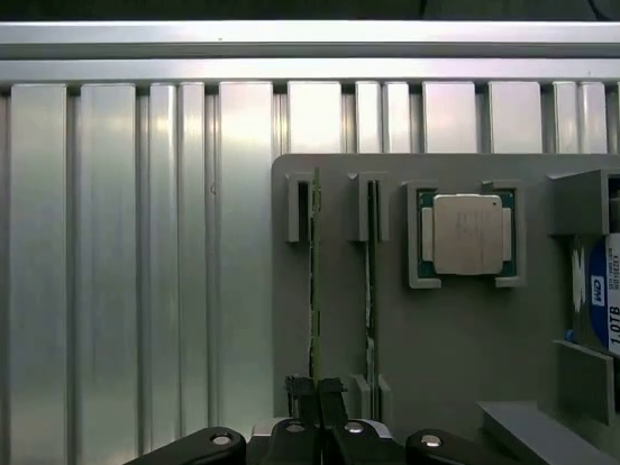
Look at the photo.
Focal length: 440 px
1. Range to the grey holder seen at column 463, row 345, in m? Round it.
0.25 m
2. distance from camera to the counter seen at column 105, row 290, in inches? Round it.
10 in
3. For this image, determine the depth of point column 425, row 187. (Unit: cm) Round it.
24 cm
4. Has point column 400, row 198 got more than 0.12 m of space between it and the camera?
yes
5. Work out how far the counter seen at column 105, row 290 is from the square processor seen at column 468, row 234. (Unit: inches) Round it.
8 in
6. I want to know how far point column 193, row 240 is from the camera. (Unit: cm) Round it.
25 cm
